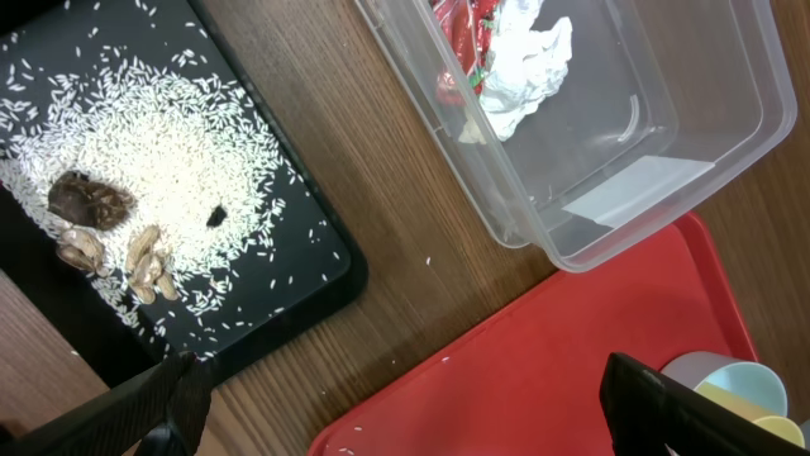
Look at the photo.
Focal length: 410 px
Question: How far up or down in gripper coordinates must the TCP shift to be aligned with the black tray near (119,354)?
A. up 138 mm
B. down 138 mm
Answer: B

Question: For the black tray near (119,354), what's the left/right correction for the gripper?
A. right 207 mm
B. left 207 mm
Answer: B

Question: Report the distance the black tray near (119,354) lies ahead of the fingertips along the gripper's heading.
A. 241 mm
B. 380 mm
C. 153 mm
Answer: C

